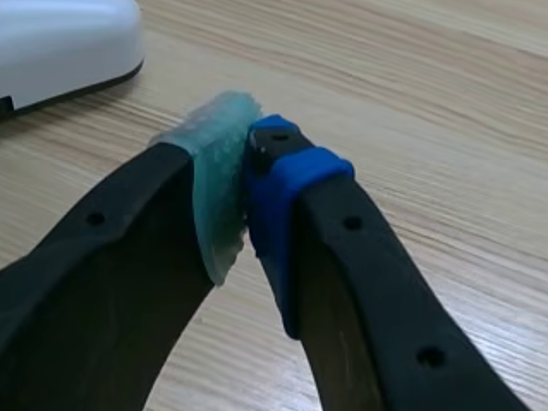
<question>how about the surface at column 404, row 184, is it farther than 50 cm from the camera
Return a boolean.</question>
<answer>False</answer>
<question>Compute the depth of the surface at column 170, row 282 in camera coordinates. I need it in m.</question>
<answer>Approx. 0.105 m</answer>
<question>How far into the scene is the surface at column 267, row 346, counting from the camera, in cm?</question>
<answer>Approx. 25.3 cm</answer>
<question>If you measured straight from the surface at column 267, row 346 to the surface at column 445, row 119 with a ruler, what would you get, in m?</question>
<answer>Approx. 0.146 m</answer>
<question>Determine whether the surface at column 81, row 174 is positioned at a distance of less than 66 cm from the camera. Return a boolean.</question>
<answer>True</answer>
